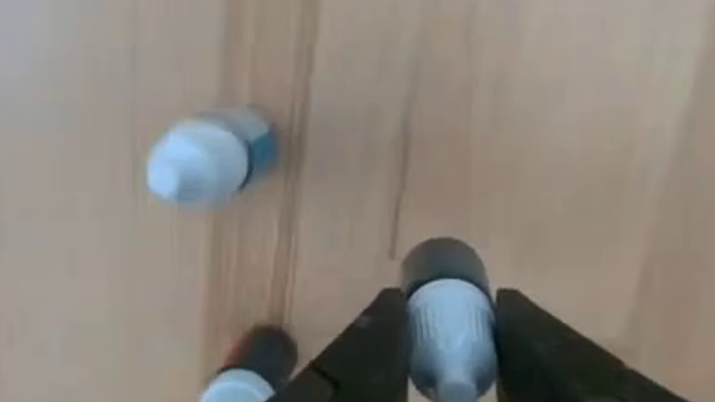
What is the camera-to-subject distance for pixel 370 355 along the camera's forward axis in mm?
75

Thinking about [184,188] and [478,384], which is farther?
[184,188]

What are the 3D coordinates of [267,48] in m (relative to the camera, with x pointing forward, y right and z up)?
(0.152, -0.022, 0.038)

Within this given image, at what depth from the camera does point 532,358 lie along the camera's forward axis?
3.15 inches

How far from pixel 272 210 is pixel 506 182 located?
0.205 feet

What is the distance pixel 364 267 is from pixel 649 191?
7.8cm

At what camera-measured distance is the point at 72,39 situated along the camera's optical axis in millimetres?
158

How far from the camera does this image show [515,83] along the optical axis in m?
0.148

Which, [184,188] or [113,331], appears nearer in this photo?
[184,188]

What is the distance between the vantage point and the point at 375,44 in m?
0.148

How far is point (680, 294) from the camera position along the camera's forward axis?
6.10 inches

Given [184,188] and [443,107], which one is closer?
[184,188]

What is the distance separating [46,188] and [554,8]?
0.142m

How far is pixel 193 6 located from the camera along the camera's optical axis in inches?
5.98

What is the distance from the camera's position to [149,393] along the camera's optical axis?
181mm

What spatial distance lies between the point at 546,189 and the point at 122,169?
0.371ft

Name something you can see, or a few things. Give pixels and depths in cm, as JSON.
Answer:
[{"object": "pale cap", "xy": [445, 320], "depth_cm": 9.5}]

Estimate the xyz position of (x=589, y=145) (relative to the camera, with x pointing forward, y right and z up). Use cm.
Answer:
(14.9, 5.9, 1.4)
